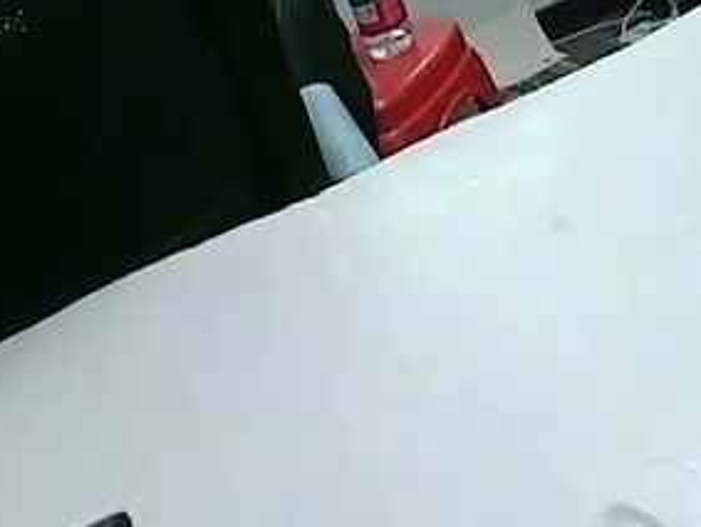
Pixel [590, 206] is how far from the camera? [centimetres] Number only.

42.3

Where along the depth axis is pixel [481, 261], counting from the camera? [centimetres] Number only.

41.8

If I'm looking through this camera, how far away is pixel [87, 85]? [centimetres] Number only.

62.8

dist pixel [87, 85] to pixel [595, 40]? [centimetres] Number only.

185.9

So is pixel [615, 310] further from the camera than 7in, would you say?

Yes

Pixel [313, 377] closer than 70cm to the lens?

Yes

